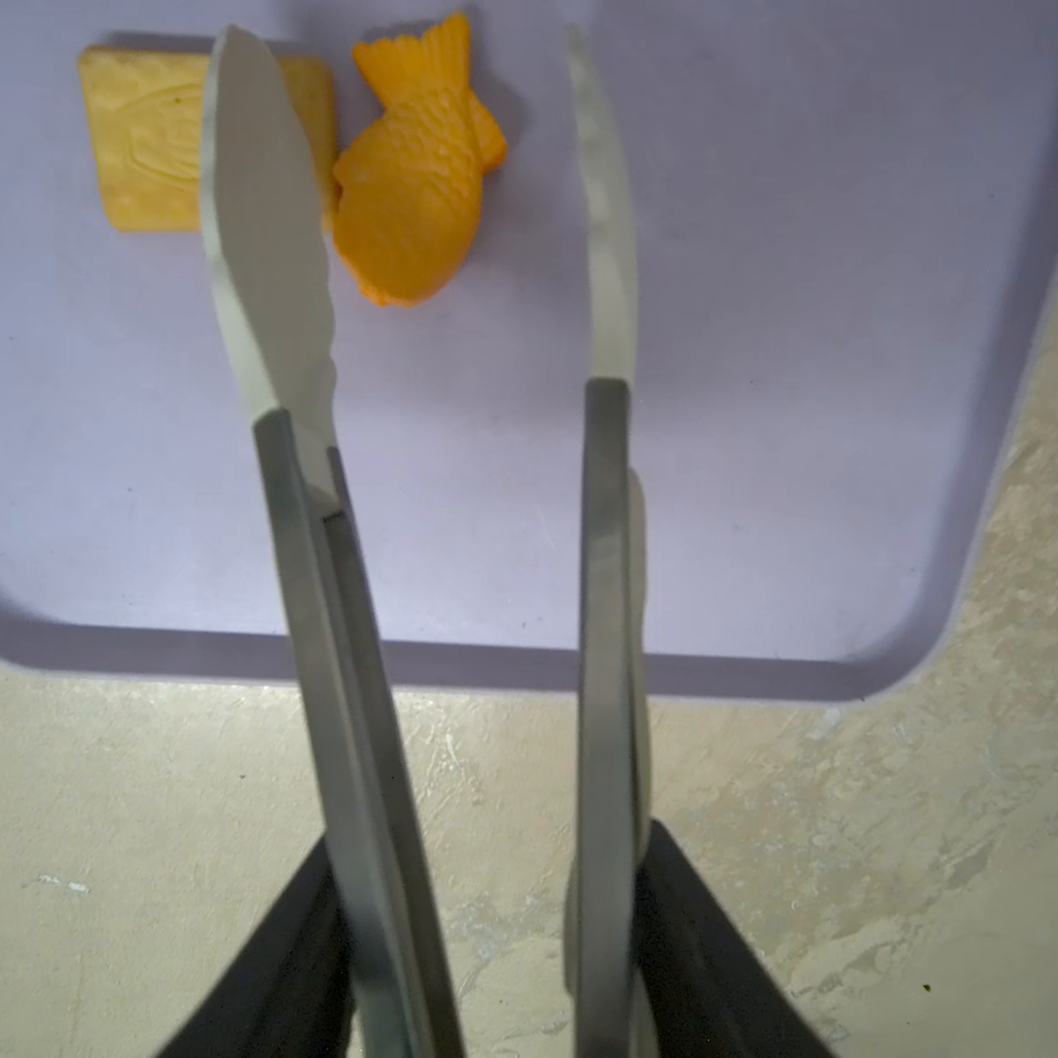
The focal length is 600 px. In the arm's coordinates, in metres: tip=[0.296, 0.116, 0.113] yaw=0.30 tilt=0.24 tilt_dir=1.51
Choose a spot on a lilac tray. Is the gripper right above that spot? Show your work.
Lilac tray: pixel (860, 145)
Where the gripper would land: (474, 614)
Gap right in the picture ≈ 0.107 m
Gap up in the picture ≈ 0.129 m
Picture right, in the arm's axes = (cos(yaw), sin(yaw)) = (cos(0.30), sin(0.30)) = (0.955, 0.296)
Picture up, in the arm's axes = (-sin(yaw), cos(yaw)) = (-0.296, 0.955)
Move = gap right × picture right + gap up × picture up = 0.107 × (0.955, 0.296) + 0.129 × (-0.296, 0.955) = (0.064, 0.155) m
Target = tip + move = (0.296, 0.116) + (0.064, 0.155) = (0.360, 0.271) m
Distance to move = √(0.064² + 0.155²) = 0.168 m
Lined up (within 0.02 m)? 0.168 ≥ 0.02, so no
